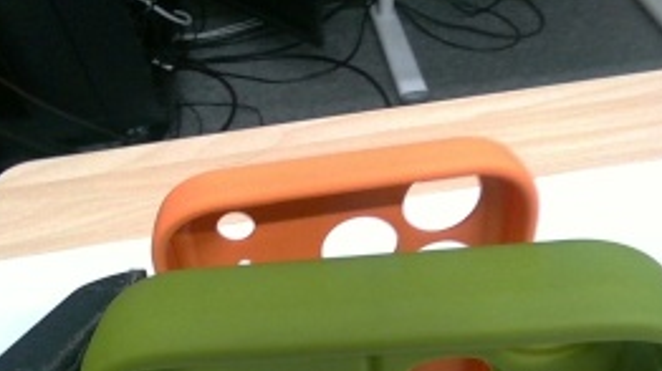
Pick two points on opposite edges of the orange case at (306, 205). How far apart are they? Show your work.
Physical span ≈ 6.8 cm
Edge pixels: (157, 218), (535, 186)
Span in the image = √((535 - 157)² + (218 - 186)²) = 379 px
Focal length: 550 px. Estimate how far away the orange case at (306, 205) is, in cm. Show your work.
Distance = focal length · physical span / span in the image = 550 · 6.8 / 379 = 9.9 cm
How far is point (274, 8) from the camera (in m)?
1.36
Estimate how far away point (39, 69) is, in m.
1.11
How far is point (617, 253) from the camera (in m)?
0.07
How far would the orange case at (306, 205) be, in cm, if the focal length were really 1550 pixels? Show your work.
Distance = focal length · physical span / span in the image = 1550 · 6.8 / 379 = 27.8 cm
